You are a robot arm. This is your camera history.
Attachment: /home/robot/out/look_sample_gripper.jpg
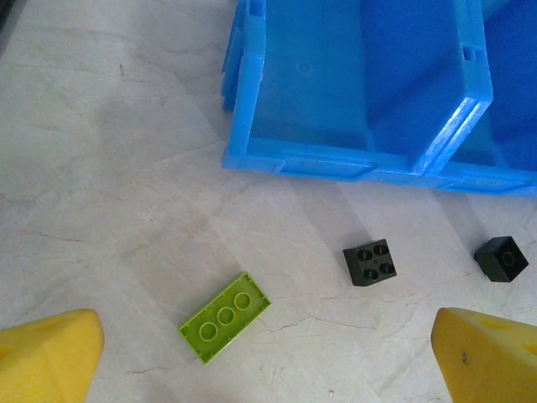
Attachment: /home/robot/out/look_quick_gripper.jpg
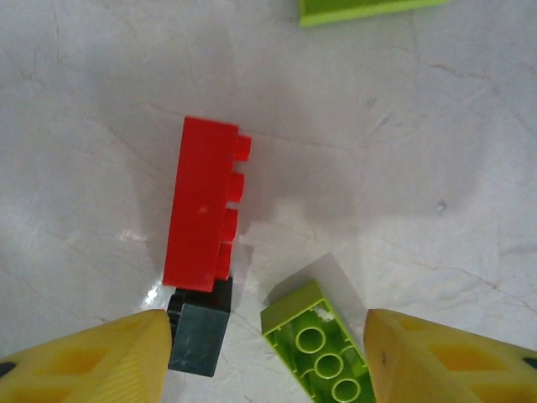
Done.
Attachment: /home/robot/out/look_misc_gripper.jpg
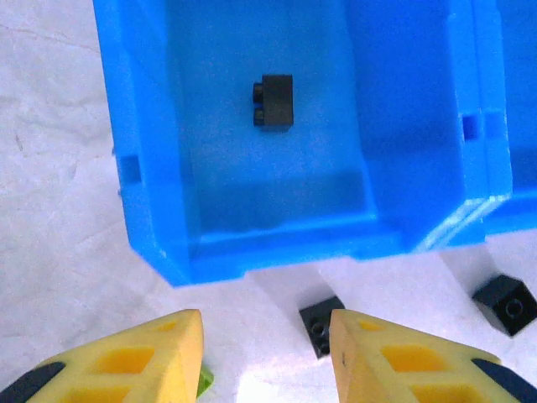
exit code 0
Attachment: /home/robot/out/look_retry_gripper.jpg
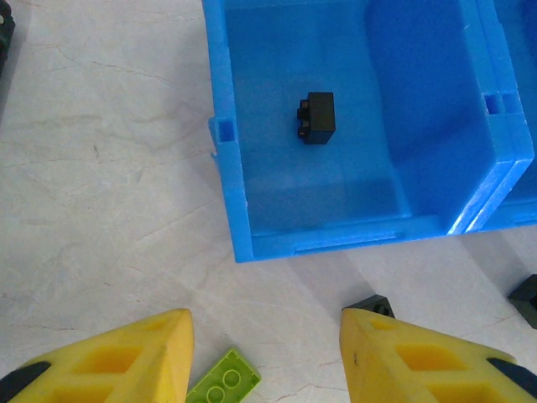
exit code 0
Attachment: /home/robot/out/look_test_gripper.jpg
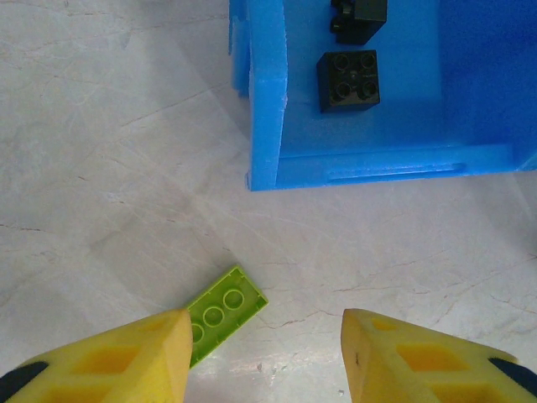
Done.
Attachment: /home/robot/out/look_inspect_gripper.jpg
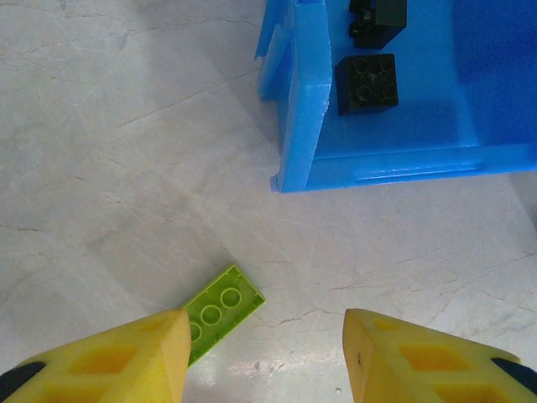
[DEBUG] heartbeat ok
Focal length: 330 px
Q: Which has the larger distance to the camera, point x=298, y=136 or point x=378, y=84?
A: point x=378, y=84
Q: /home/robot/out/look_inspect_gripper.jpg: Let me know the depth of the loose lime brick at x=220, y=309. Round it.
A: 20 centimetres
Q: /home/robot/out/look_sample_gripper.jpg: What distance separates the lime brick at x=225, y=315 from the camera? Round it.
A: 24 centimetres
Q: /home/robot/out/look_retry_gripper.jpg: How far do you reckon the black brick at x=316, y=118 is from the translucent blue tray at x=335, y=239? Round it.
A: 10 centimetres
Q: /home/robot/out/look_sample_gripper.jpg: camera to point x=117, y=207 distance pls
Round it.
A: 25 centimetres
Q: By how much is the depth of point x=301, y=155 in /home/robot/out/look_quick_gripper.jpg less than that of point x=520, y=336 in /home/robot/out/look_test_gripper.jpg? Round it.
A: 9 centimetres
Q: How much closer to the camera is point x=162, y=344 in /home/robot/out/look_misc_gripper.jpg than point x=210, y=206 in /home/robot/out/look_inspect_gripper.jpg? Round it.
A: 14 centimetres
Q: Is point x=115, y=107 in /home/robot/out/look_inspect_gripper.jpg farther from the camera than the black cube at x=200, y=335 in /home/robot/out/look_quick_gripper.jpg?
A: yes
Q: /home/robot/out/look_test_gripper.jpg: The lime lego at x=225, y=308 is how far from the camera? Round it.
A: 20 centimetres
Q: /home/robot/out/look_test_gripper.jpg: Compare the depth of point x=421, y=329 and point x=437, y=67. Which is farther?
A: point x=437, y=67
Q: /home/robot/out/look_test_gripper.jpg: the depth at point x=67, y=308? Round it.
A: 20 centimetres
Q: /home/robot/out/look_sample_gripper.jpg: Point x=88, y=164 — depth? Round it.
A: 25 centimetres
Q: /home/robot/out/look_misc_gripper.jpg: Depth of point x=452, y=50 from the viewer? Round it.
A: 14 centimetres
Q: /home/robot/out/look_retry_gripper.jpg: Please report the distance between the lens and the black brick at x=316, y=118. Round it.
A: 25 centimetres
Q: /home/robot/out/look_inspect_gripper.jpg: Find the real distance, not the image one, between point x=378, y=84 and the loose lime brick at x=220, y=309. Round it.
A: 17 centimetres
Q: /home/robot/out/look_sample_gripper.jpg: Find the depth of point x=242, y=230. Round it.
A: 27 centimetres
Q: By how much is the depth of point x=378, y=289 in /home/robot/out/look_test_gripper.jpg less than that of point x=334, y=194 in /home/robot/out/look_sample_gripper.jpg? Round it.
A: 7 centimetres
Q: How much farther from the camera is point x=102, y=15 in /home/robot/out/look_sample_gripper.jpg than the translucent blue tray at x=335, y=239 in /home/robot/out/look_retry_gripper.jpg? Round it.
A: 6 centimetres
